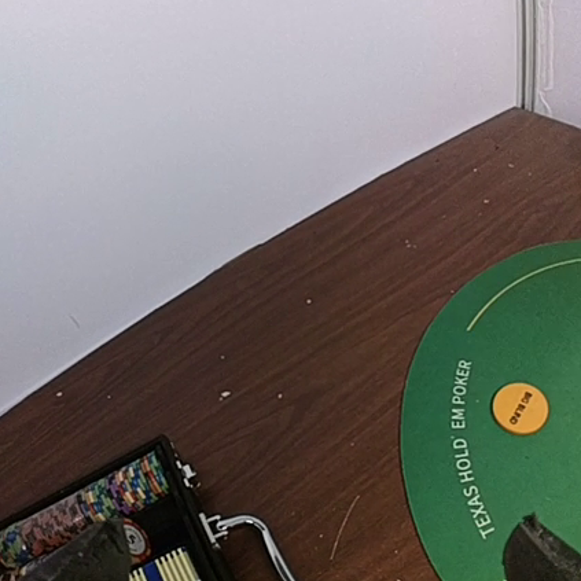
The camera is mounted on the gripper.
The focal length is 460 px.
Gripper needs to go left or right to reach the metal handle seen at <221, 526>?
Left.
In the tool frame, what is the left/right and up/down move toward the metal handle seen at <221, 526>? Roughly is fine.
Left 0.07 meters and down 0.19 meters.
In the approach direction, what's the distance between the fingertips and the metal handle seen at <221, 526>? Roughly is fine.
0.16 meters.
